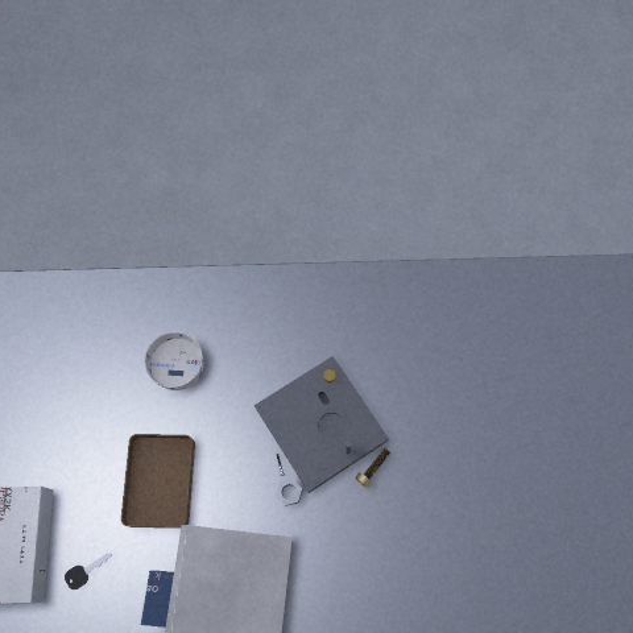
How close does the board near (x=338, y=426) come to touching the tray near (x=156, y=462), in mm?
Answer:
78 mm.
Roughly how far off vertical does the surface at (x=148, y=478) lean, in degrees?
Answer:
90 deg.
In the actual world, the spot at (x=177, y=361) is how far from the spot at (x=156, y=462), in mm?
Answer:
117 mm.
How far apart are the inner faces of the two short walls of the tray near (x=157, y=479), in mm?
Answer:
97 mm.
